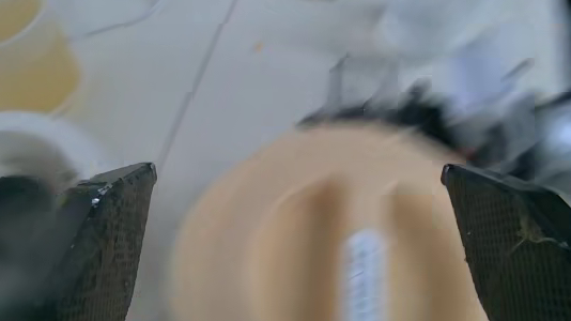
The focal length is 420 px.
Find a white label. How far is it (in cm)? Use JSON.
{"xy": [364, 272], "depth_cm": 14.7}
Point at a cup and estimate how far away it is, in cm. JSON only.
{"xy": [24, 36], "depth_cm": 32.4}
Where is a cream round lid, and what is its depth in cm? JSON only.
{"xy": [321, 281], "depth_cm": 15.0}
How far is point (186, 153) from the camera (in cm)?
38.5
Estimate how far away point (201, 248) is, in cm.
15.5
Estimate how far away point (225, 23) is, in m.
0.471
